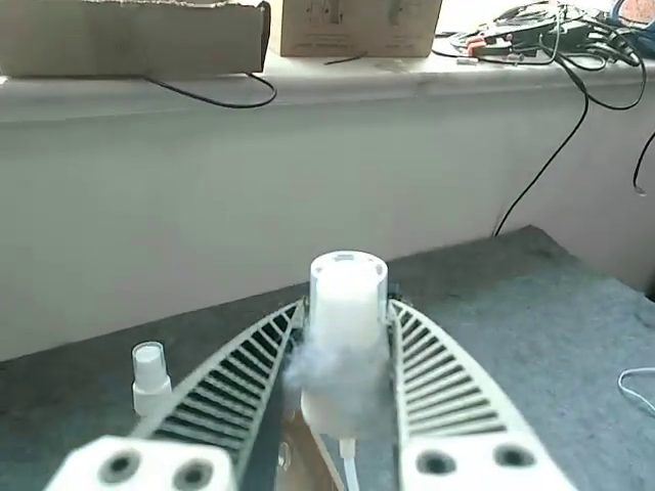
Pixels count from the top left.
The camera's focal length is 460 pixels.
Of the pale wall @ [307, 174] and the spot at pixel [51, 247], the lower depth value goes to the spot at pixel [51, 247].
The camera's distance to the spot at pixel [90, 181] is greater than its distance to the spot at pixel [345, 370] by 27.9 cm.
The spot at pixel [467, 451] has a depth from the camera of 7.6 cm.
